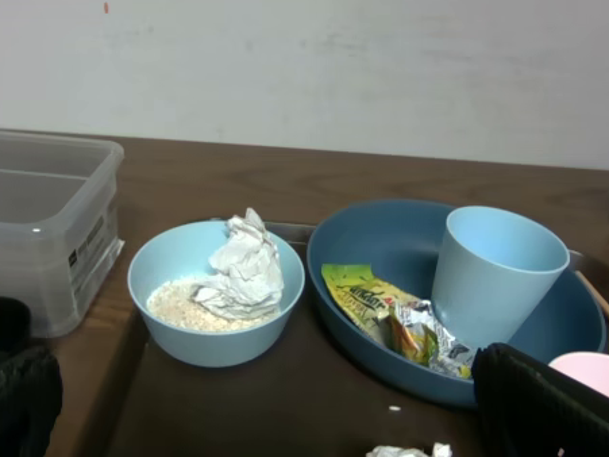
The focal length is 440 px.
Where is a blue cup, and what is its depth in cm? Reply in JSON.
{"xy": [494, 269], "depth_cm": 25.5}
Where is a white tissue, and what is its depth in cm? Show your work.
Pixel: (239, 294)
Edges: (227, 318), (267, 234)
Span in pixels = sqrt((267 - 227)^2 + (318 - 234)^2) = 93 px
Actual span: about 6.9 cm
Distance from the camera = focal length * actual span / span in pixels = 440 * 6.9 / 93 = 32.6 cm
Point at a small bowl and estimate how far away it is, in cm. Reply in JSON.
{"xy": [173, 254], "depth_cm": 33.9}
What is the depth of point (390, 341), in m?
0.284
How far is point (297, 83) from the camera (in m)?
0.578
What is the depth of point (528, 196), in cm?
53.4
